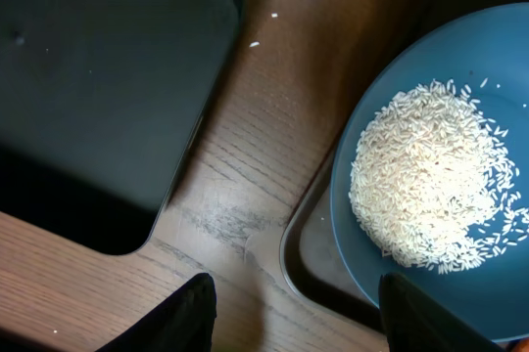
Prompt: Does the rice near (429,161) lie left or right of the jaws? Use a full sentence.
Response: To grasp the rice near (429,161), the jaws have to slide right.

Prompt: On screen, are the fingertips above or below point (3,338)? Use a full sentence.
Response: In the shot, the fingertips are above point (3,338).

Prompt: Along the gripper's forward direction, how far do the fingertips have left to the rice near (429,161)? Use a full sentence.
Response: Moving straight along its axis, the tool tip reaches the level of the rice near (429,161) after 127mm.

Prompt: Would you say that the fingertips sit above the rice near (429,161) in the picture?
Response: No.

